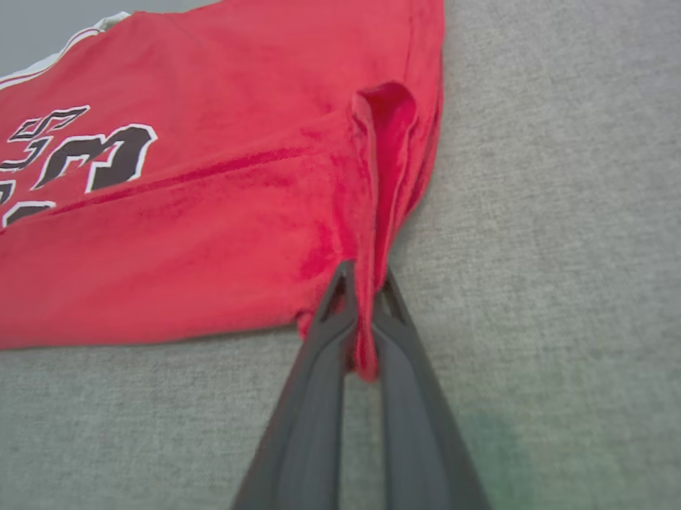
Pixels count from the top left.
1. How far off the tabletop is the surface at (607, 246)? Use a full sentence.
Relative to the tabletop, the height of the surface at (607, 246) is 0mm.
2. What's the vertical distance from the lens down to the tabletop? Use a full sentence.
The camera is 101mm above the tabletop.
